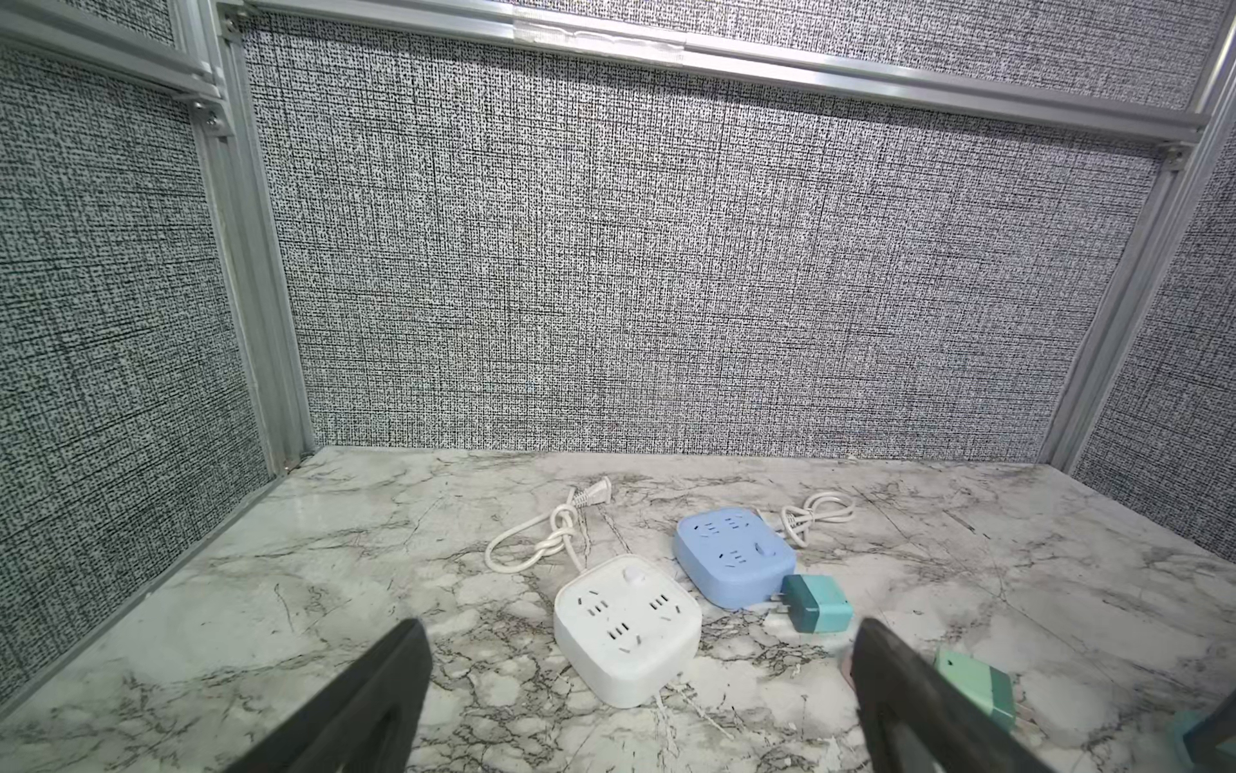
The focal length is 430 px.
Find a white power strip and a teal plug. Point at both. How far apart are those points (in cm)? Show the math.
White power strip: at (628, 618), depth ≈ 32.9 cm
Teal plug: at (821, 613), depth ≈ 35.9 cm
Offset across the image ≈ 16.0 cm
Depth offset = 35.9 − 32.9 = 3.0 cm
Total distance = √(offset across the image² + depth offset²) = √(16.0² + 3.0²) = 16.3 cm
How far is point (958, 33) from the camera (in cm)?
53.2
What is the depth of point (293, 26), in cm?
45.7
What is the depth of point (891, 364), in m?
0.683
